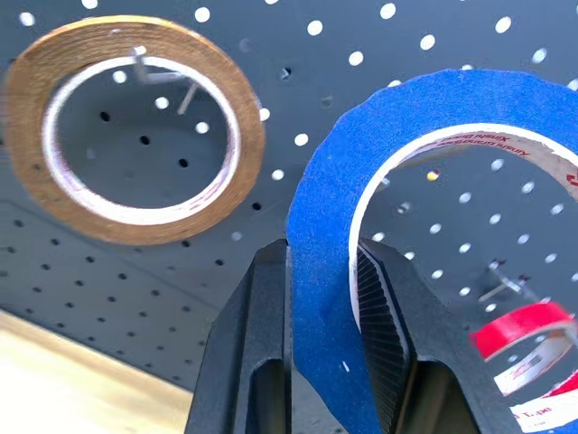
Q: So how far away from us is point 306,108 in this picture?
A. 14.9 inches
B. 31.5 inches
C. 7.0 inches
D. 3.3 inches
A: C. 7.0 inches
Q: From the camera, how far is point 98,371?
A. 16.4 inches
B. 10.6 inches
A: B. 10.6 inches
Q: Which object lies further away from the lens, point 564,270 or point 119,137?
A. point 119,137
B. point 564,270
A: B. point 564,270
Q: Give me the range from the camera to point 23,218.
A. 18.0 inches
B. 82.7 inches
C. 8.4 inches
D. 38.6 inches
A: C. 8.4 inches
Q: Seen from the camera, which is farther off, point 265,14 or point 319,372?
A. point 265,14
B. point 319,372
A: A. point 265,14
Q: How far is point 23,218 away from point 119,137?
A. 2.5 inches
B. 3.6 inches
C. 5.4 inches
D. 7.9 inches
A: B. 3.6 inches
